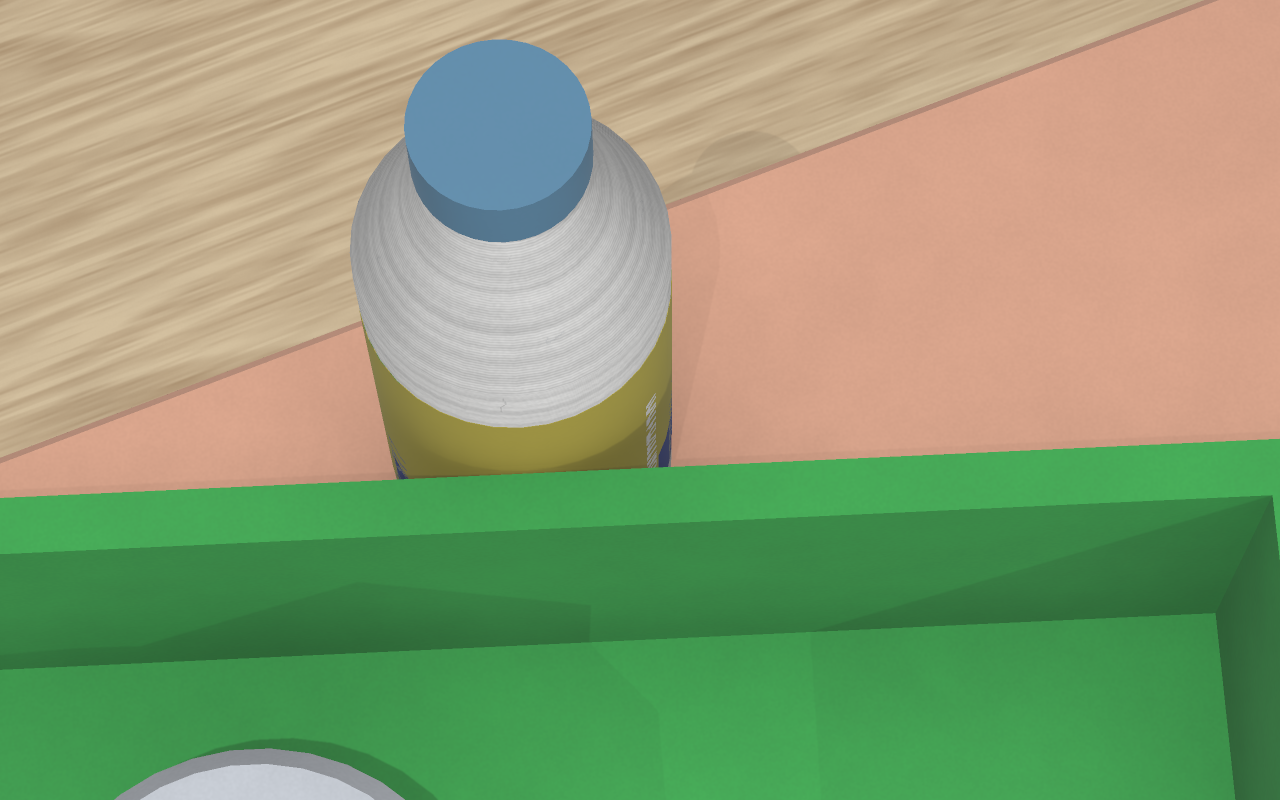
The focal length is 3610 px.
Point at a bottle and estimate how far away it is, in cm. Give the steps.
Location: (514, 278)
Edge pixels: (351, 263), (671, 249)
Size in pixels = √((671 − 351)² + (263 − 249)²) = 320 px
True size ≈ 5.5 cm
Distance = focal length × true size ÷ size in pixels = 3610 × 5.5 ÷ 320 = 62.0 cm
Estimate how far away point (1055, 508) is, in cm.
64.7
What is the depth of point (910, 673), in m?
0.710
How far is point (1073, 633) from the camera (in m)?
0.712
